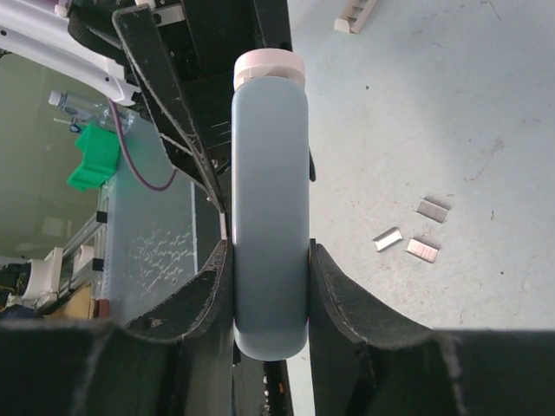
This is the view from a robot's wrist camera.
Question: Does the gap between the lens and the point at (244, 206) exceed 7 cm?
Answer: Yes.

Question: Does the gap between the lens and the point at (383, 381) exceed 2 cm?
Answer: Yes.

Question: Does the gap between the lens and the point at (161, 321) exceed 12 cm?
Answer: No.

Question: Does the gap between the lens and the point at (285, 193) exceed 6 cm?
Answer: Yes.

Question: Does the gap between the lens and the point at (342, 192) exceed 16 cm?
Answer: Yes.

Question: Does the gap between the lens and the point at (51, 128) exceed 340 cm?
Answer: No.

